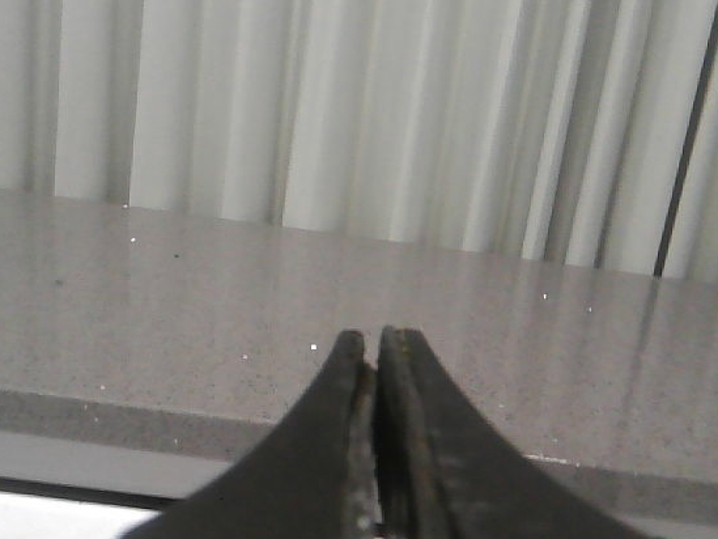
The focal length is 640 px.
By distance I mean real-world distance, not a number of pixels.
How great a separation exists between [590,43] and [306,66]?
47.2 centimetres

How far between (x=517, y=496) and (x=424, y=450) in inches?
0.56

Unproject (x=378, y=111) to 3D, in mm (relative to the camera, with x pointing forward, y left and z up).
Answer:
(1095, -34, 273)

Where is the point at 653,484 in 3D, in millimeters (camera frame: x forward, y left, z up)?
(532, -241, -175)

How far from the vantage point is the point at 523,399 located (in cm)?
62.9

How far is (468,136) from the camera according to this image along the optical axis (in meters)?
1.083

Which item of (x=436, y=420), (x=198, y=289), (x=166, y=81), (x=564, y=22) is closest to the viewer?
(x=436, y=420)

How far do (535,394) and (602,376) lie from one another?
10.9cm

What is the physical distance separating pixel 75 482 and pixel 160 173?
67.8 cm

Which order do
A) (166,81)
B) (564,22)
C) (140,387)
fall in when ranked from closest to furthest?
(140,387)
(564,22)
(166,81)

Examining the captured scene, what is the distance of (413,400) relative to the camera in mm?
93

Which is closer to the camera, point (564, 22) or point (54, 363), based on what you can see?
point (54, 363)

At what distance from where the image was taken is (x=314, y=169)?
43.68 inches

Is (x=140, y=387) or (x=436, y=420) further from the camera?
(x=140, y=387)

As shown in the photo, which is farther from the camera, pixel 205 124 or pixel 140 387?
pixel 205 124

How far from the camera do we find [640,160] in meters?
1.076

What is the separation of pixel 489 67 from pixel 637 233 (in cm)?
39.2

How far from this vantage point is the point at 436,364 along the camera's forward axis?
10.6cm

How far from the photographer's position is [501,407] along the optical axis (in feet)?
1.990

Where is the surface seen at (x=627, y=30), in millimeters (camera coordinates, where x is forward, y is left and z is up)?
(999, -430, 382)

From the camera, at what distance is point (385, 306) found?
32.72 inches

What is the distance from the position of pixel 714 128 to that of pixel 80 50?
3.519 ft

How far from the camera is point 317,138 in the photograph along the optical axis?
1094mm
